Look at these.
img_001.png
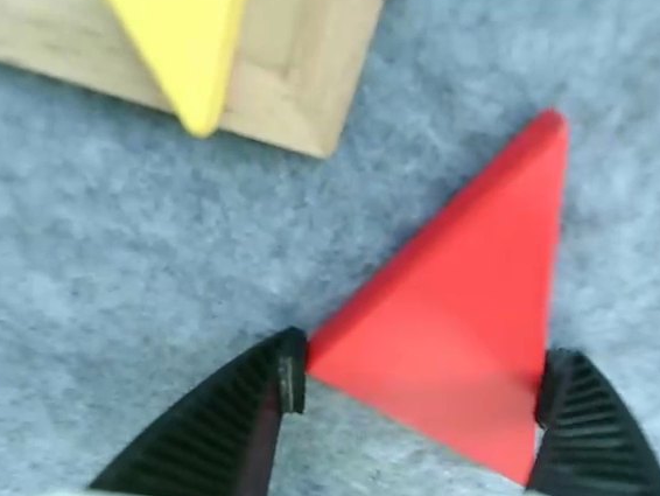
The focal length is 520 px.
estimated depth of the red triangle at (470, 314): 9.6 centimeters
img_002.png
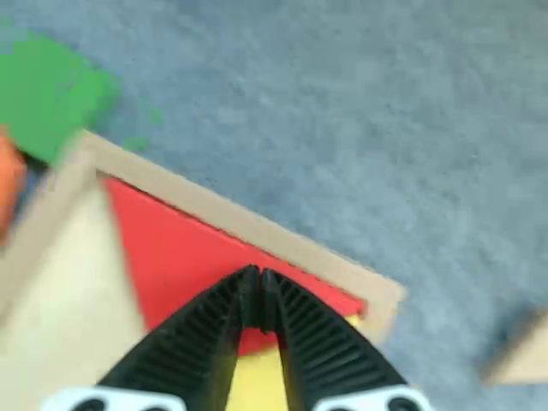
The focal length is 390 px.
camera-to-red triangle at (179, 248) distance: 12.1 centimeters
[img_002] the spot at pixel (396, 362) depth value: 13.1 centimeters
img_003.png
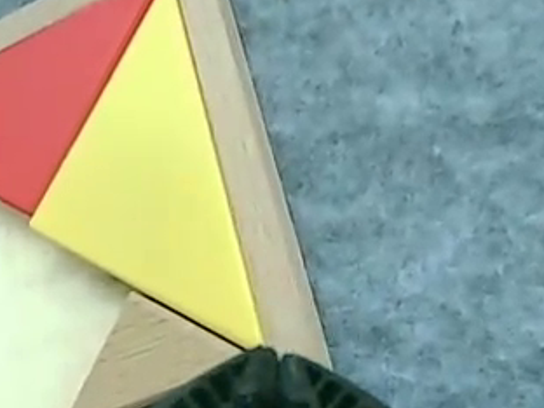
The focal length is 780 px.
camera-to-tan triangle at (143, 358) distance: 16.1 centimeters
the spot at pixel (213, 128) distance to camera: 17.2 centimeters
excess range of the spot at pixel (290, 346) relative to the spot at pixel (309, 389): 3.4 centimeters
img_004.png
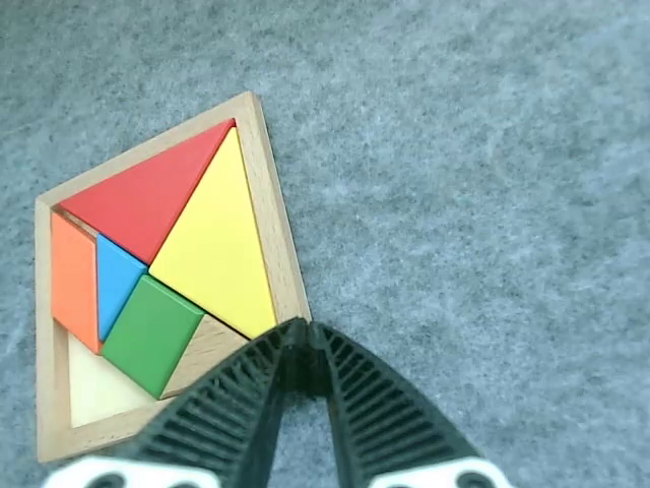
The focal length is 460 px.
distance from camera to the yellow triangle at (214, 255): 17.0 centimeters
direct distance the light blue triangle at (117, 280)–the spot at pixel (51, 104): 12.8 centimeters
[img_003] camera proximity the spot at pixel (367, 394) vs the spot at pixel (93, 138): the spot at pixel (367, 394)
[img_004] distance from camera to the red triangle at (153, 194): 18.9 centimeters
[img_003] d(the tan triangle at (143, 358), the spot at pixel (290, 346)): 3.2 centimeters
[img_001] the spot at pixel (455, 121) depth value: 8.4 centimeters
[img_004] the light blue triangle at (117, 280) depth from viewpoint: 18.3 centimeters
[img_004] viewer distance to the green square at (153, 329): 17.0 centimeters
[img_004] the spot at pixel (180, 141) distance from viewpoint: 19.3 centimeters
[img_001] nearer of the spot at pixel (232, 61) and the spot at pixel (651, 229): the spot at pixel (232, 61)
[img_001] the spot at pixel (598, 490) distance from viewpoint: 7.7 centimeters
